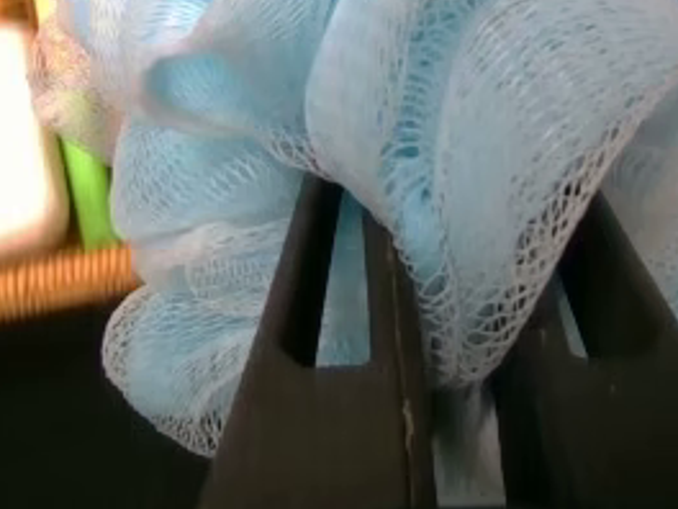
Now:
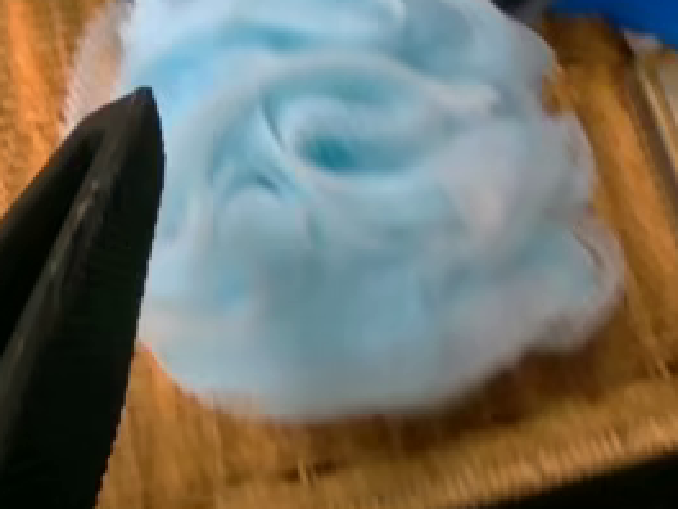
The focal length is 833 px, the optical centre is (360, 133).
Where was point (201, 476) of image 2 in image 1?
hidden
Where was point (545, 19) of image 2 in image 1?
out of view
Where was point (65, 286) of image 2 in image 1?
on the gripper
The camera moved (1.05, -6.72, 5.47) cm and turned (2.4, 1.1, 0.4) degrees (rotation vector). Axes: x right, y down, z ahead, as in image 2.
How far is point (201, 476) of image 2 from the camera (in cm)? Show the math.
Match in image 1: hidden, so can't triangulate
Depth by eye: about 25.8 cm
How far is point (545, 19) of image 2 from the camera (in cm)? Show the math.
Match in image 1: out of view, so can't triangulate
Depth by eye: about 30.8 cm
